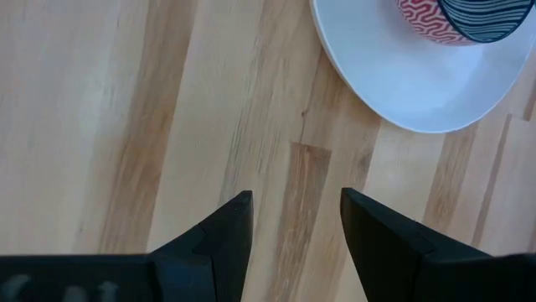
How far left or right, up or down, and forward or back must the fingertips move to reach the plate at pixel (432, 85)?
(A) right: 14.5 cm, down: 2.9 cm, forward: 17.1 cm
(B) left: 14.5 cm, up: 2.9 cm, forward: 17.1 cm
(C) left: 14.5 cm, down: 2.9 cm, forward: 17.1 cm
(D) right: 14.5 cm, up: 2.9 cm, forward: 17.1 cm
D
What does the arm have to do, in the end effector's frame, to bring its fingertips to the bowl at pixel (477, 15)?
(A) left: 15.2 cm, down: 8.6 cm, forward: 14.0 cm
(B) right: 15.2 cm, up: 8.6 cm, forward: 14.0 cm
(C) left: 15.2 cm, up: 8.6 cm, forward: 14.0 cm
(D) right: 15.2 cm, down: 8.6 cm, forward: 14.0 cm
B
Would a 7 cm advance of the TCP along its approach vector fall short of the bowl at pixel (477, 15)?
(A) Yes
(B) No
A
